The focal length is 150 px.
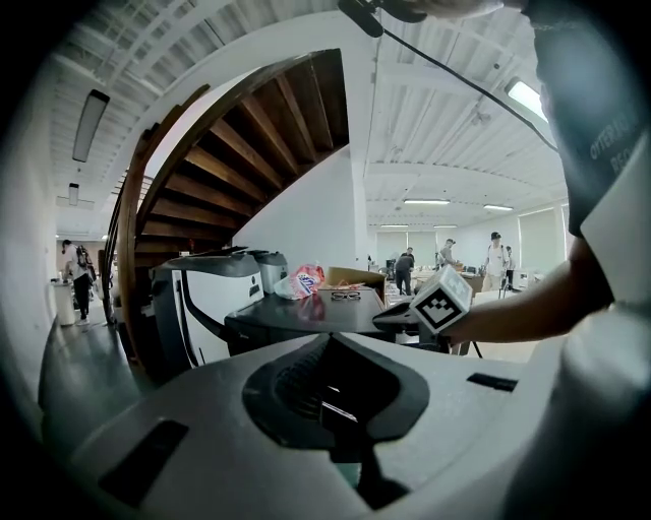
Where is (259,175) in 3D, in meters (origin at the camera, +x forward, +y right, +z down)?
(1.460, -0.718, -0.905)

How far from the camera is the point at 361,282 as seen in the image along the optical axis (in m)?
1.417

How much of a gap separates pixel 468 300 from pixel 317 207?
6.096 ft

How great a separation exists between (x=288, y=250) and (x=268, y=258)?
0.512 meters

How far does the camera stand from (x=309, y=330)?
1.392ft

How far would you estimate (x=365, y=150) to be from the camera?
1665 millimetres

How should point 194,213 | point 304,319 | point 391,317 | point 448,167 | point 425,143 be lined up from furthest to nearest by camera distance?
1. point 448,167
2. point 425,143
3. point 194,213
4. point 304,319
5. point 391,317

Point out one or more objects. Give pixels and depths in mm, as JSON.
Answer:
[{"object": "white appliance", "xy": [203, 294], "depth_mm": 655}, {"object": "snack bag", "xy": [303, 281], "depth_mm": 784}, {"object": "wooden staircase", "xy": [243, 151], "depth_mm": 1067}]

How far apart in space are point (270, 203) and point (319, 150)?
3.111 ft

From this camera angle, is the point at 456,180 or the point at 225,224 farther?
the point at 456,180

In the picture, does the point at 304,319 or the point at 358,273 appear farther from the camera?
the point at 358,273

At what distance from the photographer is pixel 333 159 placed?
1792mm

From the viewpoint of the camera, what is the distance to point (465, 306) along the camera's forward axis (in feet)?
0.569

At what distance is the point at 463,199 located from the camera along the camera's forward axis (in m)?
3.180

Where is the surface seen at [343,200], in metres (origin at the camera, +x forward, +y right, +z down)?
(1.848, 0.208, -0.734)

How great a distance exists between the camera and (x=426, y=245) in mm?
4112

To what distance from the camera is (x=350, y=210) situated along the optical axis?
1.855 m

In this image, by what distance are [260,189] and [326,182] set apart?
82.6 centimetres
